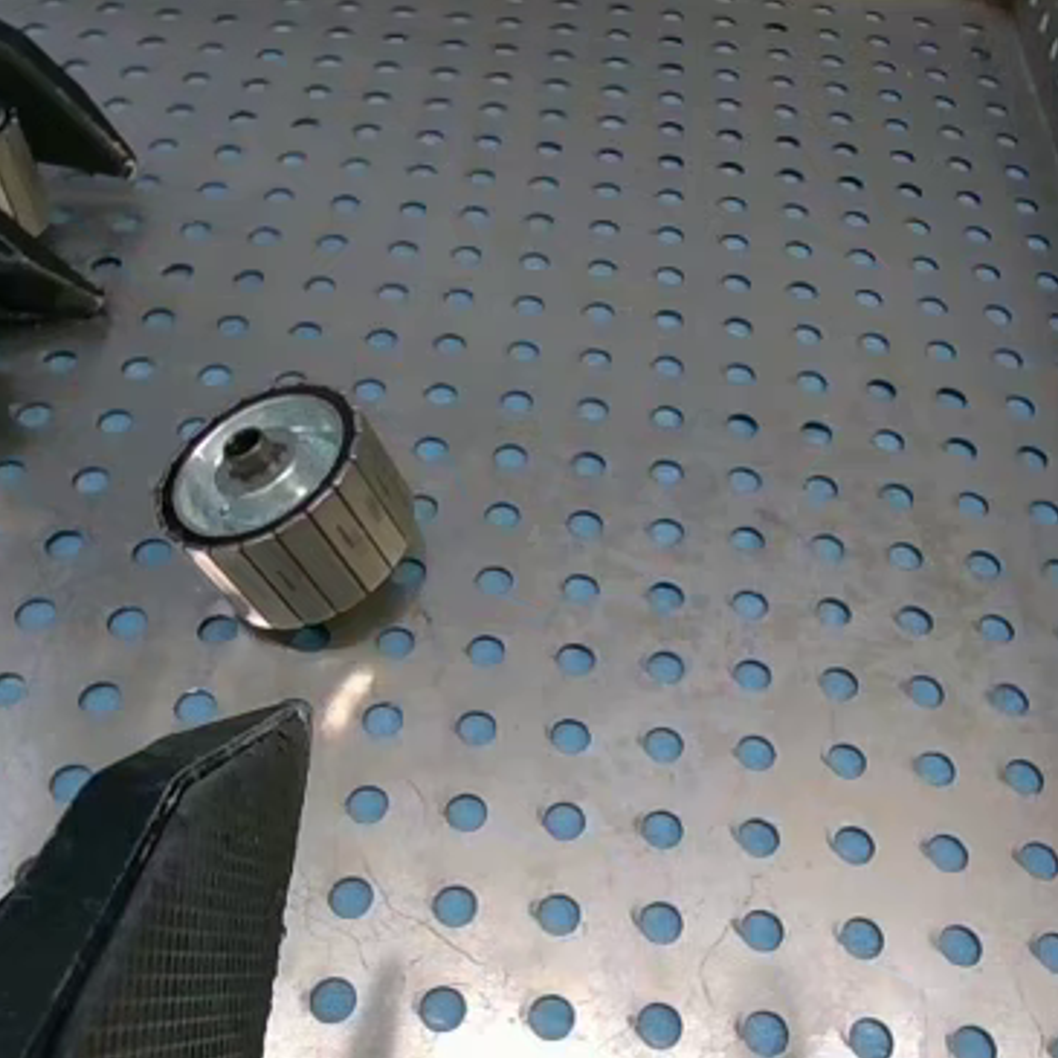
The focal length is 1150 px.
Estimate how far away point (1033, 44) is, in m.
0.314
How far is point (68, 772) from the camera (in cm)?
17.3
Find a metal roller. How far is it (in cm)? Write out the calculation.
Location: (288, 502)
Endpoints: (218, 417), (367, 595)
Span in the image = √((367 - 218)² + (595 - 417)²) = 232 px
Actual span ≈ 3.8 cm
Distance from the camera = focal length × actual span / span in the image = 1150 × 3.8 / 232 = 18.8 cm
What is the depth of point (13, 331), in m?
0.224
